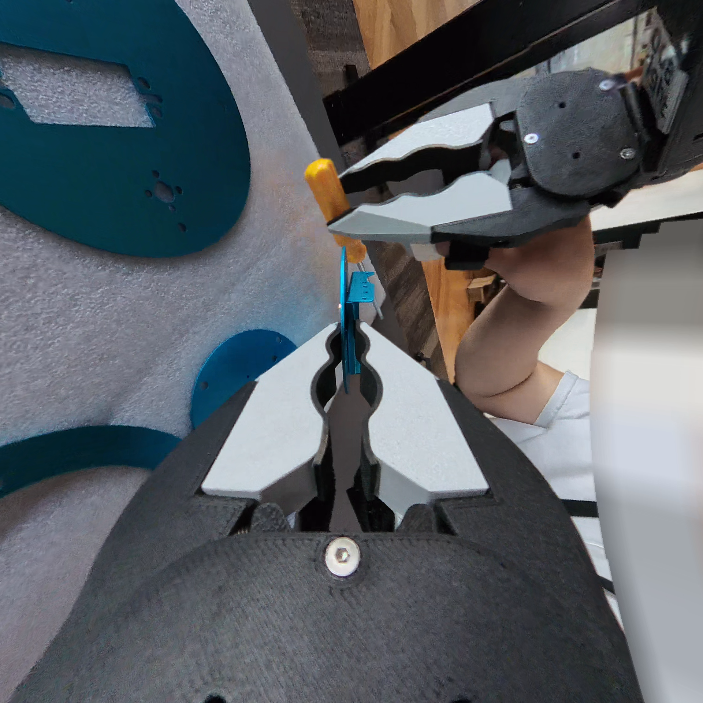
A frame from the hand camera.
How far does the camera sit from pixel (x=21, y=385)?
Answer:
The camera is 96 mm from pixel (x=21, y=385).
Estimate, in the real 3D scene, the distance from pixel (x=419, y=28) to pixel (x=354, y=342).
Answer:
It's about 2933 mm.
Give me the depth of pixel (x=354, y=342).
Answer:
Roughly 142 mm from the viewpoint.
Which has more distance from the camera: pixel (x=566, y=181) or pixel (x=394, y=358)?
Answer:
pixel (x=566, y=181)
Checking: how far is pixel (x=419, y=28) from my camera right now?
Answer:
2018 mm, roughly.
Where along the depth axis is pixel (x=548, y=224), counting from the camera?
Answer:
The depth is 144 mm.
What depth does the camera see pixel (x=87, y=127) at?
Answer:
Close to 108 mm.
